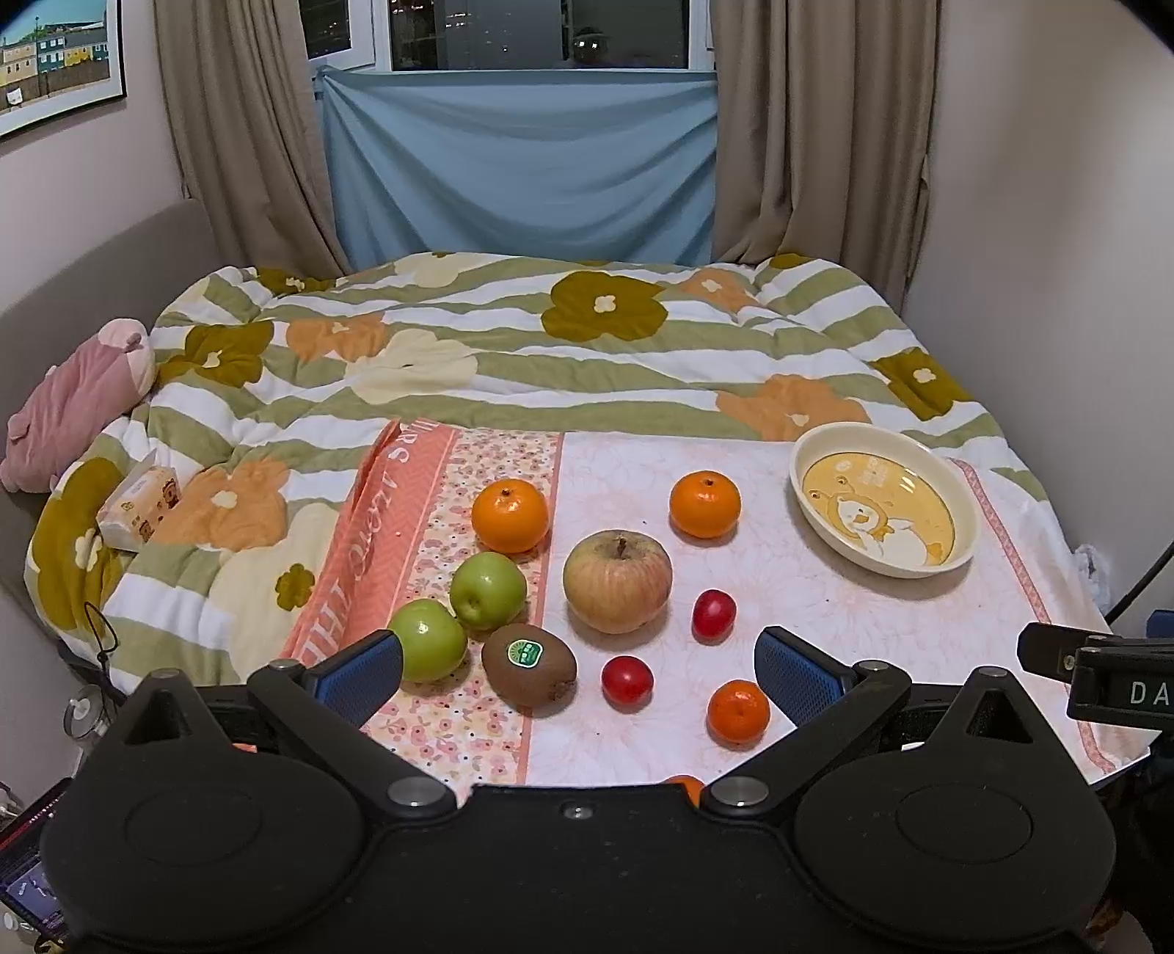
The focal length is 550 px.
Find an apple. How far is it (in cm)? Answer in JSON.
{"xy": [434, 641], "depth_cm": 33.3}
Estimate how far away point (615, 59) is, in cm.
115.8
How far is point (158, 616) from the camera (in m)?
0.576
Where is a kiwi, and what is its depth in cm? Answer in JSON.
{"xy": [527, 664], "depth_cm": 32.4}
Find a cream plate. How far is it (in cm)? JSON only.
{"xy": [894, 508], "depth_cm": 46.3}
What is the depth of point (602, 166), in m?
1.364
